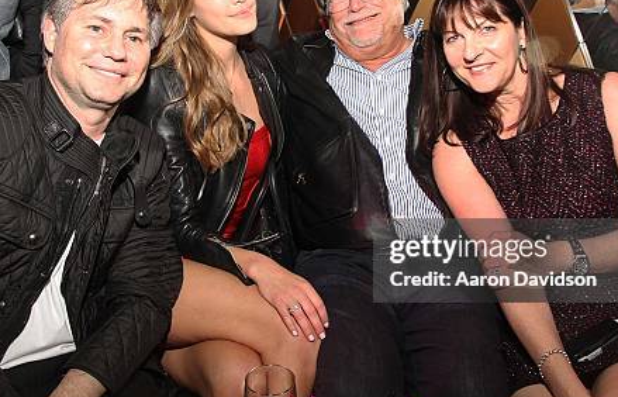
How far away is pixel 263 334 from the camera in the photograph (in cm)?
187

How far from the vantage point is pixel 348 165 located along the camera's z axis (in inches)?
84.4

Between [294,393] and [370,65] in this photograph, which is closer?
[294,393]

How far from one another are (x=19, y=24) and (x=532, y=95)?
4.53ft

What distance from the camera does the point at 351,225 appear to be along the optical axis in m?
2.16

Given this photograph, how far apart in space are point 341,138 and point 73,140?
2.51ft

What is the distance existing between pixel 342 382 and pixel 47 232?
725mm

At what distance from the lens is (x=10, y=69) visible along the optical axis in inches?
84.4

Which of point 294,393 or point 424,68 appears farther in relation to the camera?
point 424,68

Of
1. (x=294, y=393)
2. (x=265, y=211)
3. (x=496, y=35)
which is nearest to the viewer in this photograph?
(x=294, y=393)

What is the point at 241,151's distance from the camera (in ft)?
6.89

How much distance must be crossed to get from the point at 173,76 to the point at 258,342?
0.73 metres

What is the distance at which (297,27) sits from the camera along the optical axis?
3.63m

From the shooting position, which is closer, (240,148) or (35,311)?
(35,311)

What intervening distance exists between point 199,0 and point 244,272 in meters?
0.74

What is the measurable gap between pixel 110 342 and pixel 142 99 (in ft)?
2.23

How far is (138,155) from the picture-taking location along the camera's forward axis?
178 cm

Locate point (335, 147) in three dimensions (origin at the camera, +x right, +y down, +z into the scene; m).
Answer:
(0.07, -0.14, 2.15)

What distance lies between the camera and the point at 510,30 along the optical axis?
1.92 m

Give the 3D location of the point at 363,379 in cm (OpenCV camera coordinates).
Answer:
(12, 41, 182)

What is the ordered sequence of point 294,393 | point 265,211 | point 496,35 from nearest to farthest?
point 294,393
point 496,35
point 265,211

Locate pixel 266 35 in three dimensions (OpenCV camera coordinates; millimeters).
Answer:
(-144, -553, 2688)

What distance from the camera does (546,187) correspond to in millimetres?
1973
